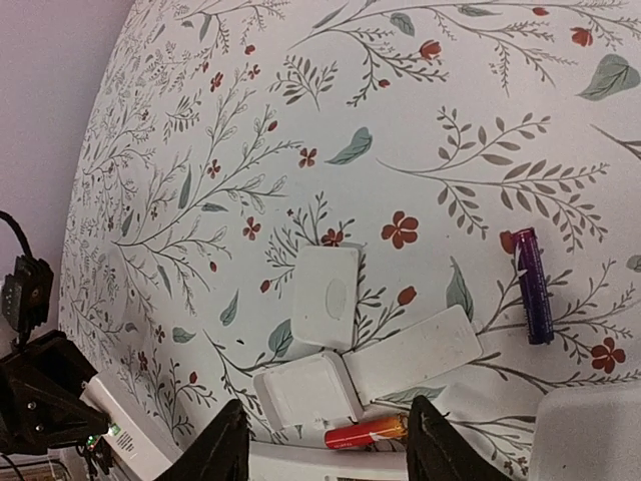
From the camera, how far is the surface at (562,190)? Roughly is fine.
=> Somewhere near 11cm.
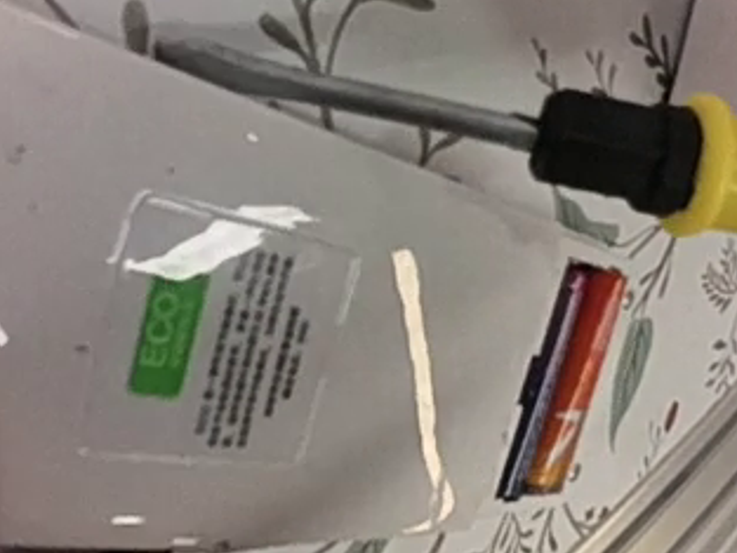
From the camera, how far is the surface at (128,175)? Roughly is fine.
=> Somewhere near 8cm.
